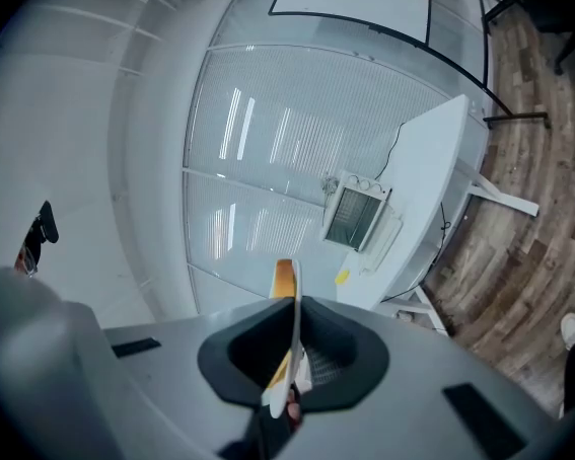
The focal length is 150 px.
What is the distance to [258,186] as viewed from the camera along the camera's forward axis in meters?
1.17

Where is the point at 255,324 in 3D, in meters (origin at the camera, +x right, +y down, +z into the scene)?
(-0.016, 0.045, 0.067)

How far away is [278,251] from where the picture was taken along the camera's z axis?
1.37 metres

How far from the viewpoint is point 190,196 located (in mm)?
1369

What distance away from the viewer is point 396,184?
670mm

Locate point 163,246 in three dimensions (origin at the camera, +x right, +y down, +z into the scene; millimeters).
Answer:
(-1663, 242, 1766)

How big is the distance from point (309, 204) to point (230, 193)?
26.55 inches

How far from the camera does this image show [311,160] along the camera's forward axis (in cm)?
99.8

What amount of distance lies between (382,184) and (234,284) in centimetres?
173.6

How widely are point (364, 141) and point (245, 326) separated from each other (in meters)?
1.15

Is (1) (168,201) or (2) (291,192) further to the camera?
(1) (168,201)

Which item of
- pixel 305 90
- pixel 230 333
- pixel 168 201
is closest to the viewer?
pixel 230 333

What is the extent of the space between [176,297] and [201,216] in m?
1.84

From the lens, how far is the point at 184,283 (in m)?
1.98

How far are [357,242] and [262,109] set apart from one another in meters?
1.14

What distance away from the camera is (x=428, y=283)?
100.3 centimetres

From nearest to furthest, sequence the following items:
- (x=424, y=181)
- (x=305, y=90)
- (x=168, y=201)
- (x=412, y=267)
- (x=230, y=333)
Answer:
(x=230, y=333), (x=424, y=181), (x=305, y=90), (x=412, y=267), (x=168, y=201)

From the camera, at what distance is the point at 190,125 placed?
3.513ft

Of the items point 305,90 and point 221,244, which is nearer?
point 305,90

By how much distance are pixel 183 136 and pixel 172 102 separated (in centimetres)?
39.2

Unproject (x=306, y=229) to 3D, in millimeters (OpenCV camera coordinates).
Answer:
(154, -3, 1219)

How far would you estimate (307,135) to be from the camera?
0.93 m

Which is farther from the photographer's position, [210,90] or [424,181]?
[210,90]
